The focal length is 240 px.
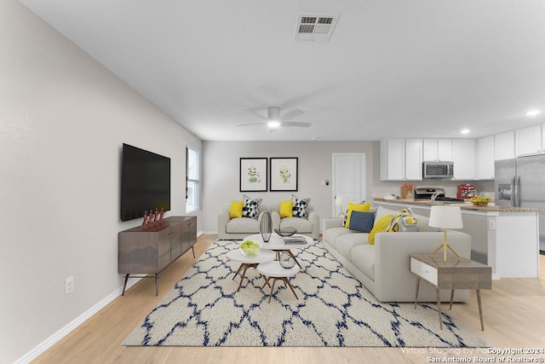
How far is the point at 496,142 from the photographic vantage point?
5430 millimetres

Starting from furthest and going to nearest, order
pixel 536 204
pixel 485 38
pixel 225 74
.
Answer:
pixel 536 204, pixel 225 74, pixel 485 38

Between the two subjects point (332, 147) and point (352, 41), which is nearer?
point (352, 41)

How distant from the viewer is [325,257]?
4066 millimetres

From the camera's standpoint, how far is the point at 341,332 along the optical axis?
200cm

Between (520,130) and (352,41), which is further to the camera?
(520,130)

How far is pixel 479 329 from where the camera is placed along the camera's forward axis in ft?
6.77

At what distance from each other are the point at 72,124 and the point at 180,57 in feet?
3.67

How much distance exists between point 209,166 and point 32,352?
483 cm

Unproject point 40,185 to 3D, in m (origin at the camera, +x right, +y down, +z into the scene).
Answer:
(-1.75, 0.03, 1.80)

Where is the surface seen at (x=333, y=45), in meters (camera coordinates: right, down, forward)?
(0.52, -1.17, 2.05)

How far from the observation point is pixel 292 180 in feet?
20.7

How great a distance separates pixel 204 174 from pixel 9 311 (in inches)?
189

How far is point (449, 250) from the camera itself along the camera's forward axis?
2.53 metres

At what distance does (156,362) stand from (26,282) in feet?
3.51

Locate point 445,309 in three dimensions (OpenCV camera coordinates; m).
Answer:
(1.75, 1.28, 2.42)

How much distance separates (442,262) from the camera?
2152mm

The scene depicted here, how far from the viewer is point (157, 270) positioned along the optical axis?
105 inches

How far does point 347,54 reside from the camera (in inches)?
86.5

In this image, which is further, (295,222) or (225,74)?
(295,222)

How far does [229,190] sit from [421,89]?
4643 mm

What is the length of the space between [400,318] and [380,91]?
2558 mm

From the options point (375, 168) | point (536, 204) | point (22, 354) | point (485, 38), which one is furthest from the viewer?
point (375, 168)
